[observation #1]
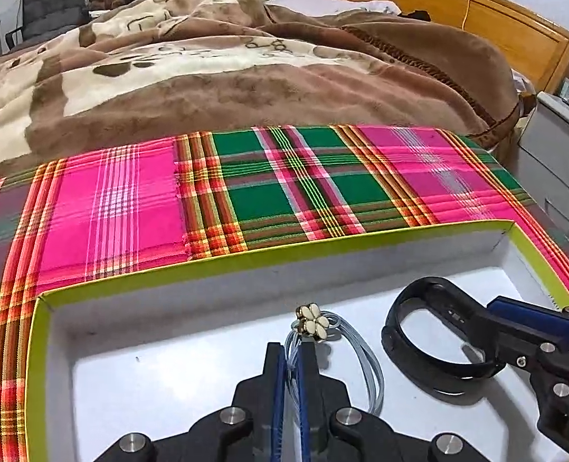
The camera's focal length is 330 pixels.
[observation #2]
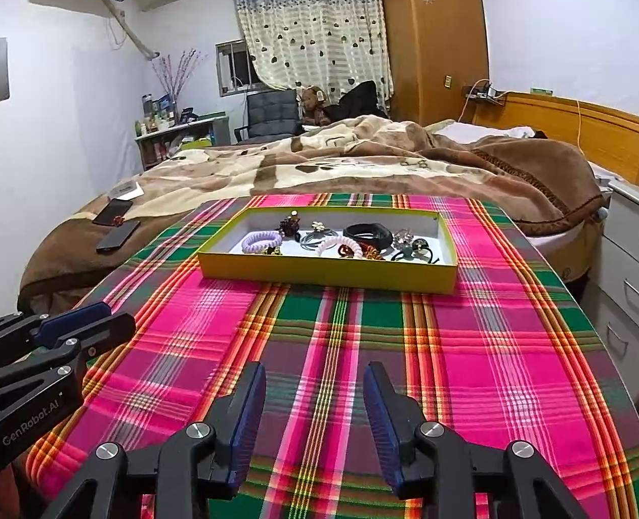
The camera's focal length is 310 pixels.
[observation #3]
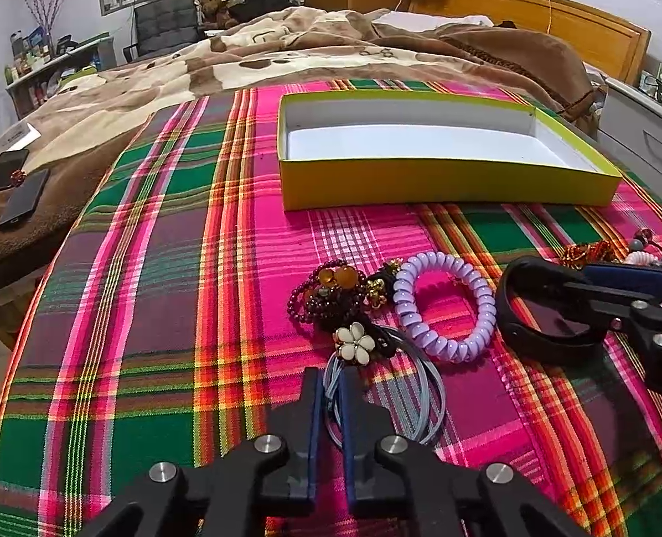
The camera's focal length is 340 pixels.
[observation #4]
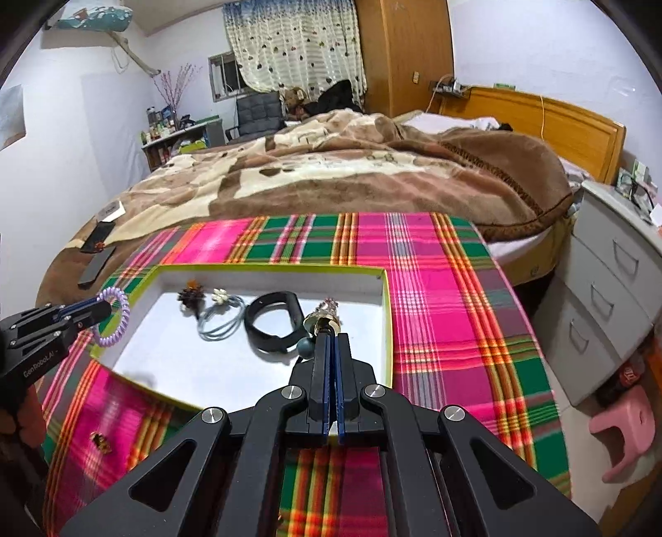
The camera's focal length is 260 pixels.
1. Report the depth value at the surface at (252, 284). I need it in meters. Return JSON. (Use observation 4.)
{"estimate_m": 0.262}
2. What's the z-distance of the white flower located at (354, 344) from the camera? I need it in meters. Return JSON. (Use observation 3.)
{"estimate_m": 0.129}
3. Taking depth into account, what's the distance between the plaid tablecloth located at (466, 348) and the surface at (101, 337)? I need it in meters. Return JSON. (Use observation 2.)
{"estimate_m": 0.256}
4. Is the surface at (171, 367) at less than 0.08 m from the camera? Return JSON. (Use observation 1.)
{"estimate": false}
